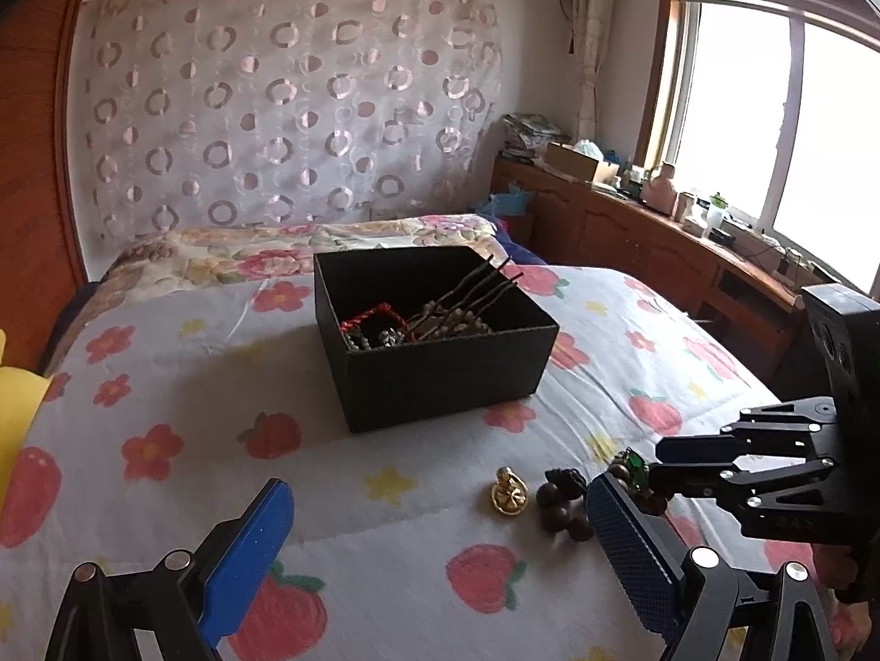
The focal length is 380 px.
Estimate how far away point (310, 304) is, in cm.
30.8
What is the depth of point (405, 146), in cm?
178.7
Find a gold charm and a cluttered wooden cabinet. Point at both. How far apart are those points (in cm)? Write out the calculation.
Gold charm: at (508, 498), depth ≈ 18.0 cm
Cluttered wooden cabinet: at (657, 228), depth ≈ 123.0 cm
Offset across the image ≈ 103.7 cm
Depth offset = 123.0 - 18.0 = 105.0 cm
Total distance = sqrt(offset across the image^2 + depth offset^2) = sqrt(103.7^2 + 105.0^2) = 147.6 cm
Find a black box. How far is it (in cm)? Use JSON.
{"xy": [442, 381], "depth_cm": 20.5}
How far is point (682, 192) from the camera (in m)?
1.289
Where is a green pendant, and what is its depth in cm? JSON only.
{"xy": [634, 464], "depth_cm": 18.5}
